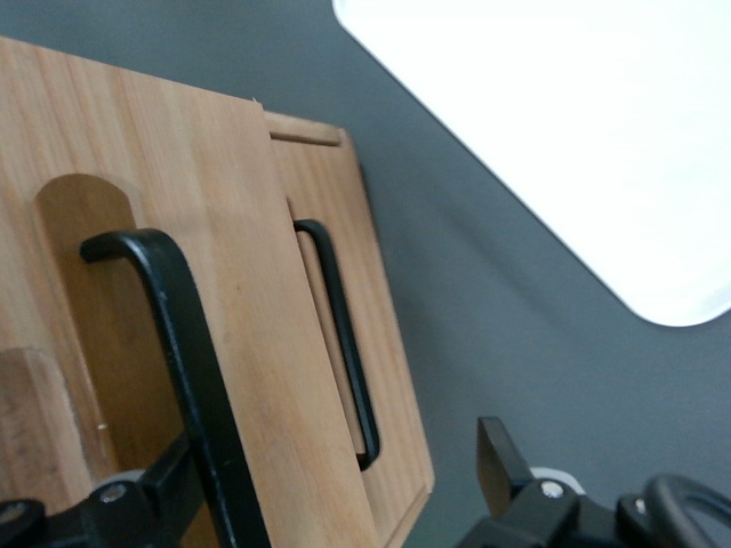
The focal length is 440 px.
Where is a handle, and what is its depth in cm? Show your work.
Position in the image: (315, 228)
Opposite edges: (309, 219), (374, 459)
Apparent size = √((374 − 309)² + (459 − 219)²) = 249 px
Real size ≈ 16.2 cm
Depth = focal length × real size / apparent size = 440 × 16.2 / 249 = 28.6 cm
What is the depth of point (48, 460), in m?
0.14
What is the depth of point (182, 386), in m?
0.12
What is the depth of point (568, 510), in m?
0.09
